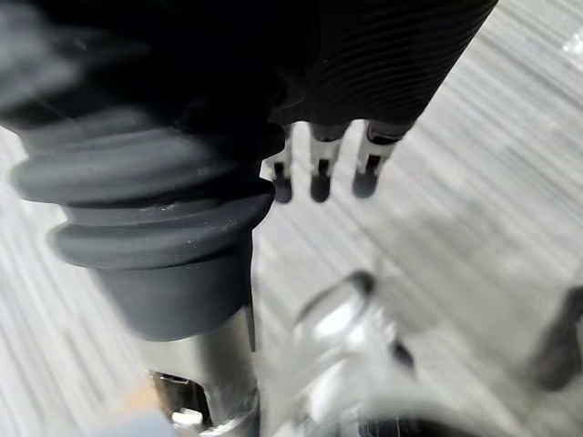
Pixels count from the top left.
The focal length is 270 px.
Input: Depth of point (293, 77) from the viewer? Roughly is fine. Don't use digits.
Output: Sixty-six millimetres
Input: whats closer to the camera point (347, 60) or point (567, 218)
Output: Point (347, 60)
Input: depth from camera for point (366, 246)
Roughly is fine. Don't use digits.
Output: Five hundred thirty-eight millimetres
